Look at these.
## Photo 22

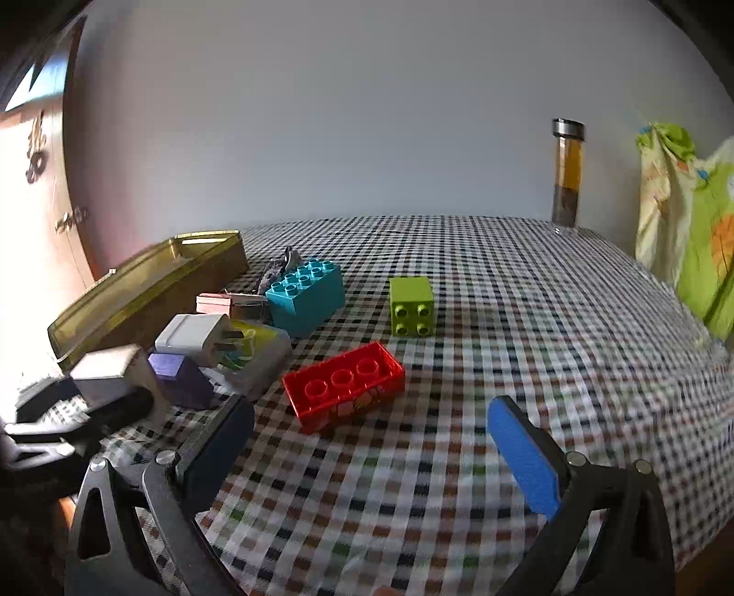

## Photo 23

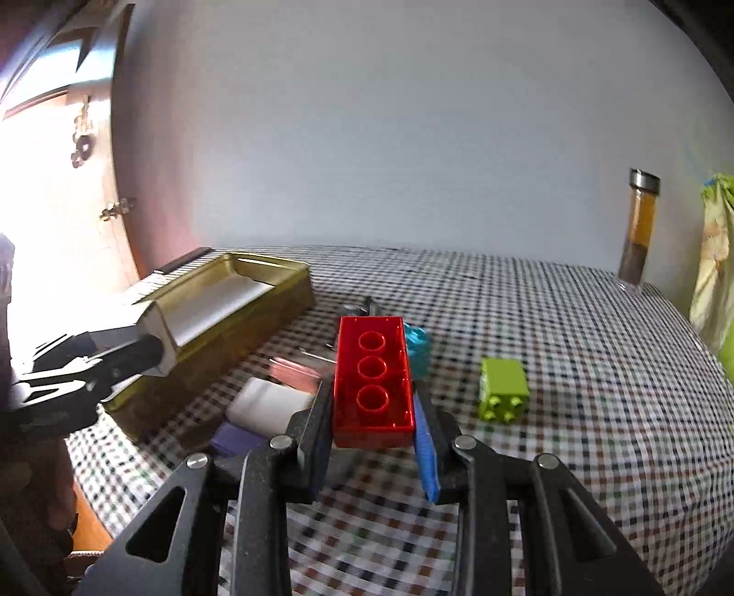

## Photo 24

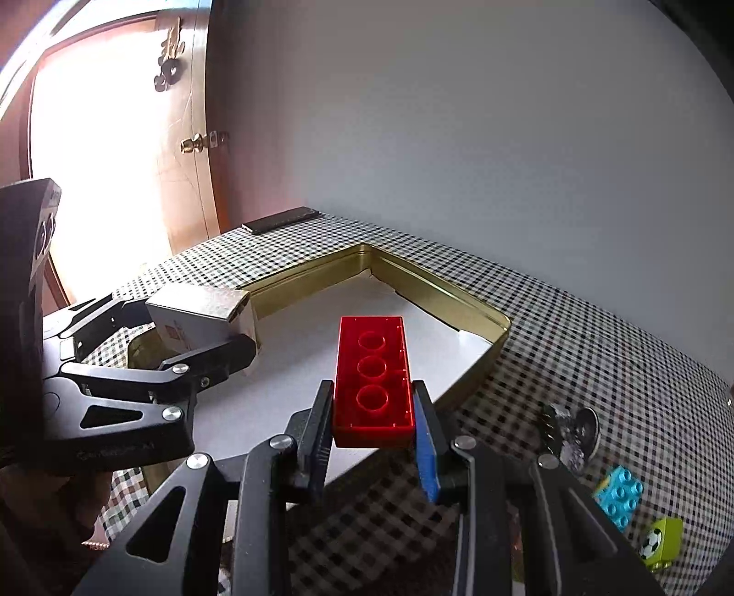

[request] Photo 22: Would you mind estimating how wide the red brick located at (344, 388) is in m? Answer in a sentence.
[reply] For the red brick located at (344, 388), the width is 0.033 meters.
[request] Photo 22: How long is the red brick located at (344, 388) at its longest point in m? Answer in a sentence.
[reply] In the real world, the longest dimension of the red brick located at (344, 388) is about 0.061 meters.
